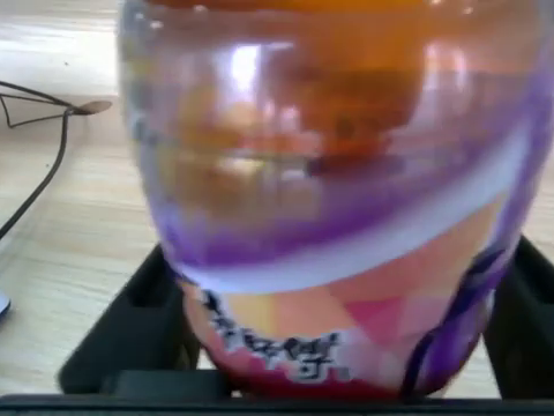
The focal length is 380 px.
Estimate the distance between the camera and the surface at 95,299.
Options: 412 millimetres | 250 millimetres
250 millimetres
As seen in the photo, which lies farther from the camera: the surface at 79,111 or the surface at 17,212?
Options: the surface at 17,212 | the surface at 79,111
the surface at 79,111
For my depth test, please say which of the surface at 83,147 and the surface at 39,203 is the farther object.
Options: the surface at 39,203 | the surface at 83,147
the surface at 83,147
